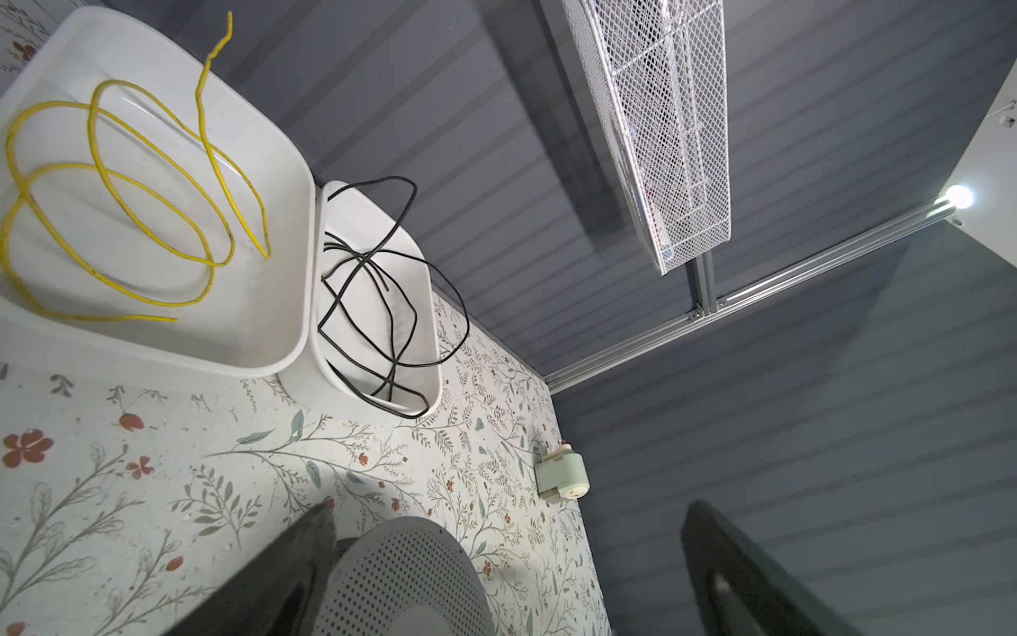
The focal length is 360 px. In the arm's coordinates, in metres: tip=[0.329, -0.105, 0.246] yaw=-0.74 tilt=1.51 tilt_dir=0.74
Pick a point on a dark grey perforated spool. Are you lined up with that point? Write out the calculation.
Dark grey perforated spool: pixel (404, 584)
Where the gripper would land if lowered vertically: below the image
Error right in the image ~ 0.121 m
Error up in the image ~ 0.067 m
Image right, in the arm's axes = (cos(yaw), sin(yaw)) = (cos(-0.74), sin(-0.74)) = (0.738, -0.674)
Image up, in the arm's axes = (-sin(yaw), cos(yaw)) = (0.674, 0.738)
Move = error right * image right + error up * image up = 0.121 * (0.738, -0.674) + 0.067 * (0.674, 0.738) = (0.134, -0.032) m
Goal = tip + move = (0.329, -0.105) + (0.134, -0.032) = (0.463, -0.137) m
Length of the move = sqrt(0.134**2 + (-0.032)**2) = 0.138 m
Lined up (within 0.02 m)? 0.138 >= 0.02, so no
